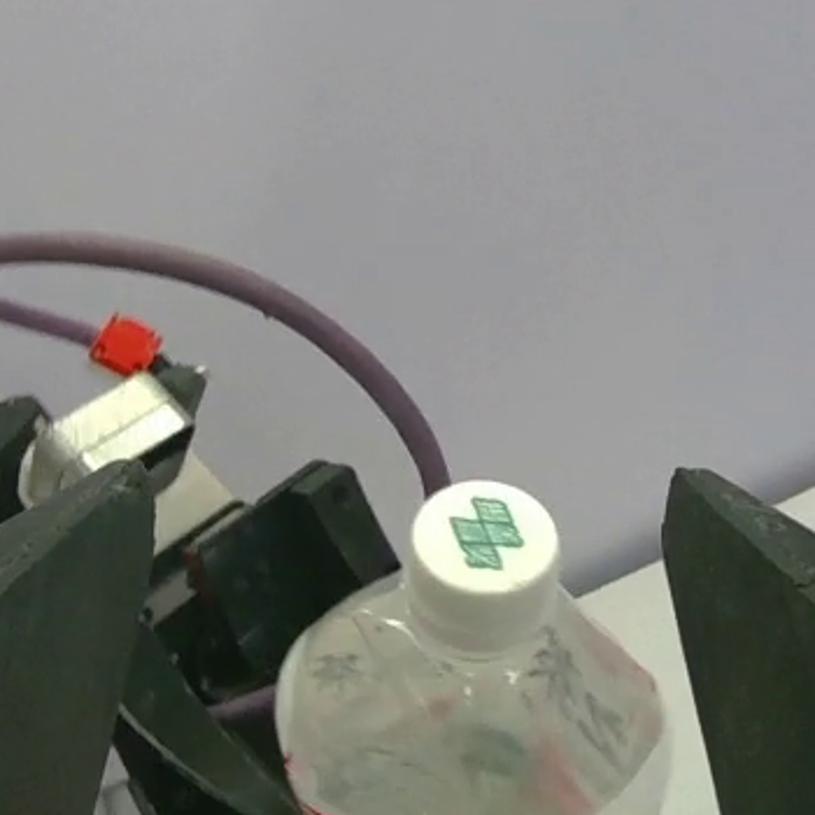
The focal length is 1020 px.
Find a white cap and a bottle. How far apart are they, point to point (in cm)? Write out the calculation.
White cap: at (485, 555), depth ≈ 20.2 cm
Bottle: at (471, 718), depth ≈ 21.2 cm
Difference across the image ≈ 3.6 cm
Depth difference = 21.2 - 20.2 = 1.0 cm
Straight-line distance = sqrt(difference across the image^2 + depth difference^2) = sqrt(3.6^2 + 1.0^2) = 3.7 cm
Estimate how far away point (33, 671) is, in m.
0.103
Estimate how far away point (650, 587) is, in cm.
92.3
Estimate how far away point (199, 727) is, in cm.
29.3
